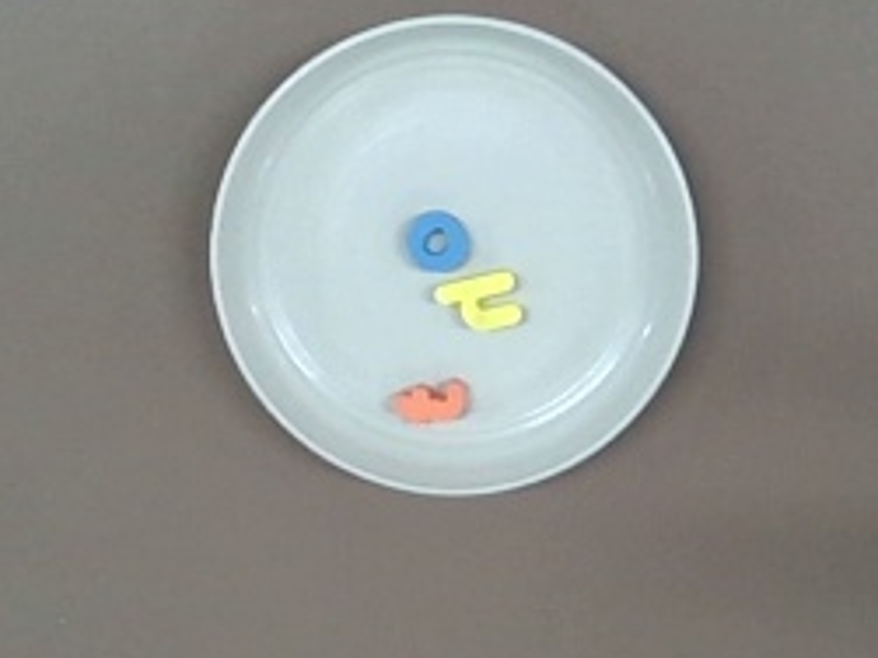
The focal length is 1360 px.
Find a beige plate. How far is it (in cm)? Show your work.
Location: (288, 348)
Opposite edges: (211, 257), (701, 257)
Apparent size = 701 - 211 = 490 px
Physical size ≈ 20.2 cm
Distance from the camera = focal length · physical size / apparent size = 1360 · 20.2 / 490 = 56.1 cm
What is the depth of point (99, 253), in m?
0.580
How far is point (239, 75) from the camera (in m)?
0.561
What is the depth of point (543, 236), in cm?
57.3
